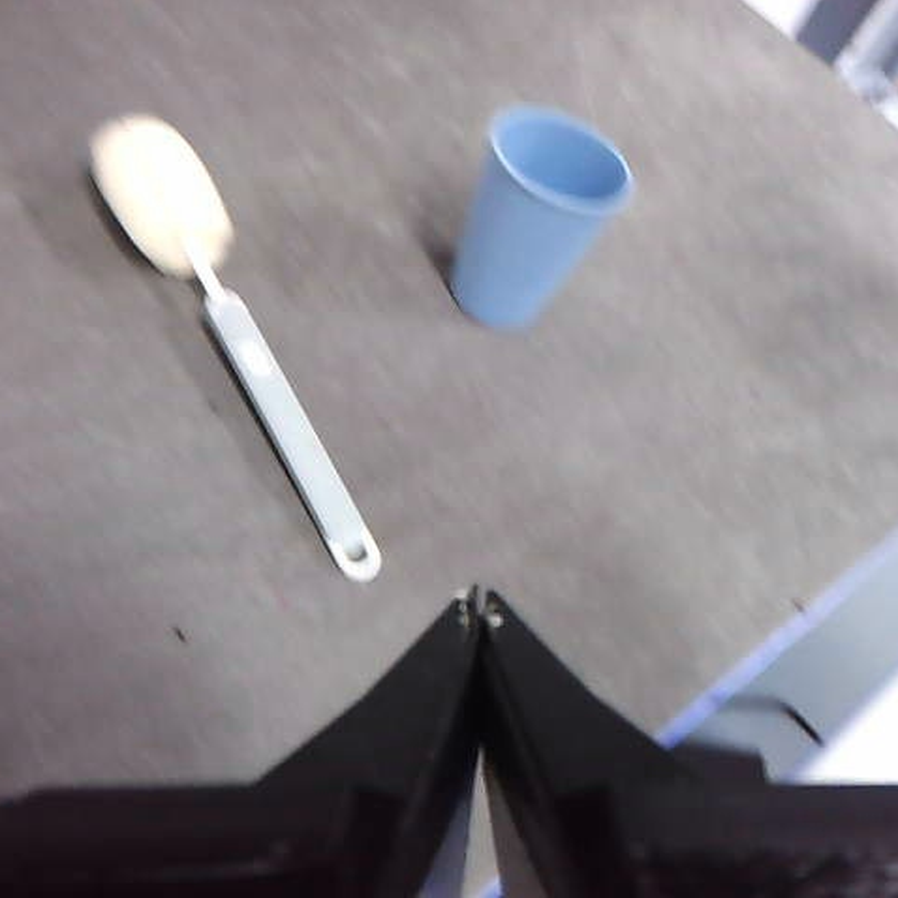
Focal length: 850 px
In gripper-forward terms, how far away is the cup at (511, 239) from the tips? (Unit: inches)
14.0 inches
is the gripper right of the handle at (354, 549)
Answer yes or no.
yes
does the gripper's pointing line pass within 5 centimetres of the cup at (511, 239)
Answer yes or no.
yes
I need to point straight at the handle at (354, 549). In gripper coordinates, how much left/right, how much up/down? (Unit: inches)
left by 2.2 inches, down by 4.2 inches
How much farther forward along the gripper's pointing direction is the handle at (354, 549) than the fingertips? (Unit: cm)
23.2 centimetres
